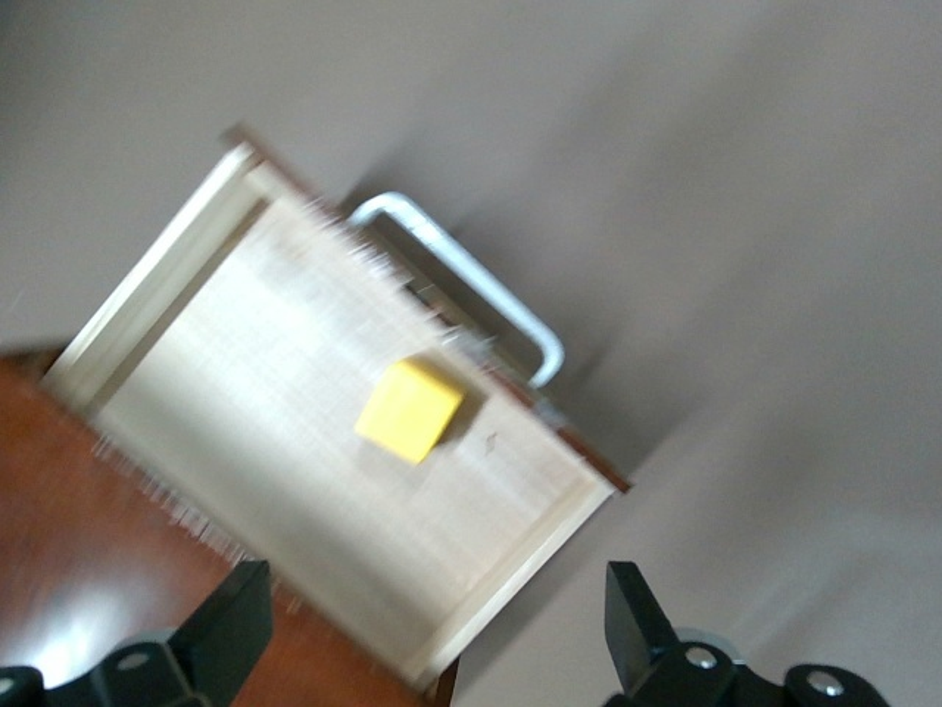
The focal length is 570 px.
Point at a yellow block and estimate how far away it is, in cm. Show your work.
Position in the image: (414, 404)
Edge pixels: (387, 449), (432, 369)
Span in the image = sqrt((432 - 387)^2 + (449 - 369)^2) = 92 px
Physical span ≈ 6.2 cm
Depth = focal length * physical span / span in the image = 570 * 6.2 / 92 = 38.4 cm
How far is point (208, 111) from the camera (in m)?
0.513
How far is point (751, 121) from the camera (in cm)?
46.9
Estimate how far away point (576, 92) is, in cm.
48.0
